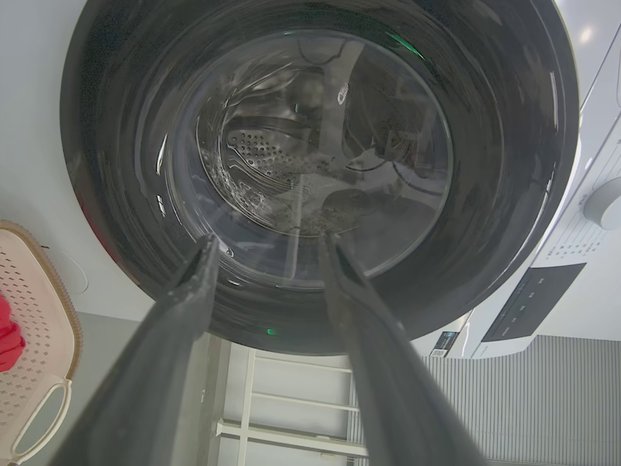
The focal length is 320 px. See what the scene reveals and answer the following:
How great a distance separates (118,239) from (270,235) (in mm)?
199

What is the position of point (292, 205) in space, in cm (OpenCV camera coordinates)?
(-2.4, -3.8, 43.4)

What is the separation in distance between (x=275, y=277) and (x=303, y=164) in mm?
160

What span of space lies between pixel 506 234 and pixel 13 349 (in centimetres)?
68.6

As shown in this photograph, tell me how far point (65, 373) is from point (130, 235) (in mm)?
302

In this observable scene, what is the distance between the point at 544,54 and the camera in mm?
245

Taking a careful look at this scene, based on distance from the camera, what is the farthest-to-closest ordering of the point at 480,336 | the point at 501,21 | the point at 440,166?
the point at 480,336 > the point at 440,166 > the point at 501,21

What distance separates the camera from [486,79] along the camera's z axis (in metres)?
0.269

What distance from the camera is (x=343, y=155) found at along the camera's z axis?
384 millimetres

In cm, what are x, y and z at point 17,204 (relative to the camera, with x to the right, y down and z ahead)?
(-42.9, -4.2, 40.9)

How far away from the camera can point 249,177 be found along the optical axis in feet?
1.358

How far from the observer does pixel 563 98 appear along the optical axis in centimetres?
25.9

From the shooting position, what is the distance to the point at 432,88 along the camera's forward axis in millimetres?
288

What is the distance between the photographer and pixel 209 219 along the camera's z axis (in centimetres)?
41.6

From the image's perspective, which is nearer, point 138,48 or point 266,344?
point 138,48

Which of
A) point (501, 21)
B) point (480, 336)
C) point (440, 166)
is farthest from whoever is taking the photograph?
point (480, 336)

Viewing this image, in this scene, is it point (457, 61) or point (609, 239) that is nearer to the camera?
point (457, 61)

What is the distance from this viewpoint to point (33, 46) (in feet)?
0.943

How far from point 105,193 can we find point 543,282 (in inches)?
22.05

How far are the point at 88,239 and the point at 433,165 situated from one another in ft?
1.555

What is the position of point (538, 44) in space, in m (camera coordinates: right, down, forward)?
(0.172, -0.142, 0.243)

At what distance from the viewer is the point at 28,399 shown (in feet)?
1.398

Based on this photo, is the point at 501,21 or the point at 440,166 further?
the point at 440,166
